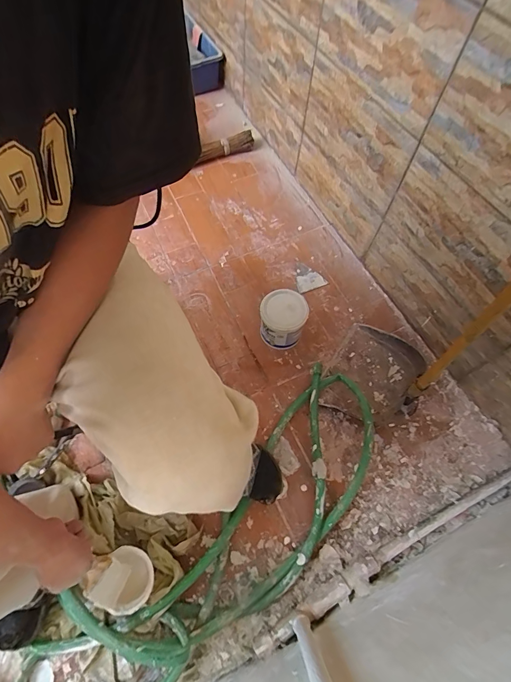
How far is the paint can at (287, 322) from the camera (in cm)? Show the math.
Edge pixels: (284, 288), (284, 349)
True size: about 14.9 cm
Size in the image = 349 - 288 = 61 px
Focal length: about 350 px
Distance from the camera = focal length * true size / size in the image = 350 * 14.9 / 61 = 85.5 cm
